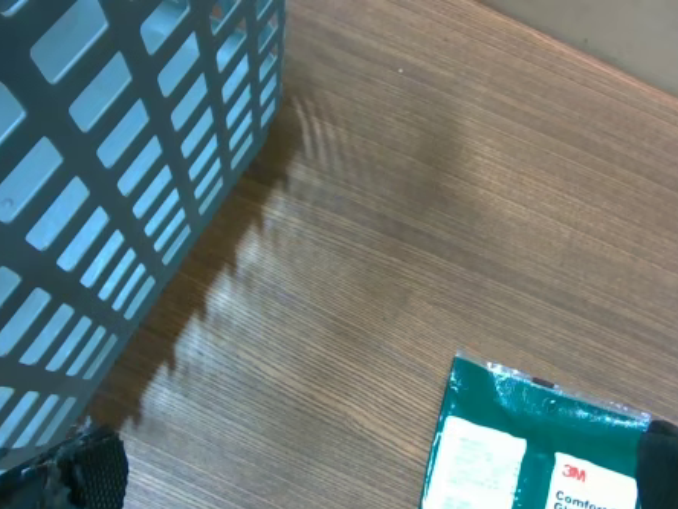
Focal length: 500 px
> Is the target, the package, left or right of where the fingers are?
The package lies to the gripper's right.
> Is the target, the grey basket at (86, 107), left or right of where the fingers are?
The grey basket lies to the gripper's left.
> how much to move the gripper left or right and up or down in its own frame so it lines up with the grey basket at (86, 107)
Aligning the claw with the grey basket at (86, 107) in the gripper frame takes 0.095 m left and 0.051 m up.
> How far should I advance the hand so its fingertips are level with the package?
The forward offset of the package from the gripper's fingertips along the gripper's axis is 0.142 m.
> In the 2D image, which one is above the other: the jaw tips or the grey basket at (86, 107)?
The grey basket at (86, 107) appears above the jaw tips in the 2D image.
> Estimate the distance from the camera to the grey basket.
The depth at the grey basket is 0.157 m.
